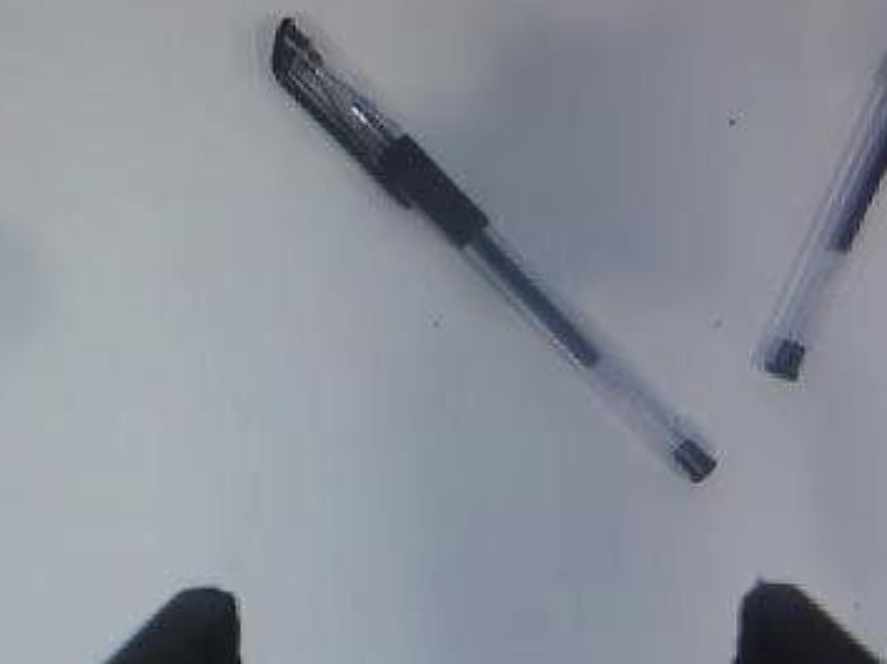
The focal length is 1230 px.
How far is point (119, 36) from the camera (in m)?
0.295
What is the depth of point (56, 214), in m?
0.291
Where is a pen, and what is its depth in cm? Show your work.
Position in the image: (402, 166)
Endpoints: (275, 41), (708, 473)
Apparent size = √((708 − 275)² + (473 − 41)²) = 612 px
True size ≈ 15.0 cm
Distance = focal length × true size ÷ apparent size = 1230 × 15.0 ÷ 612 = 30.1 cm
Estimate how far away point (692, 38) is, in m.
0.317
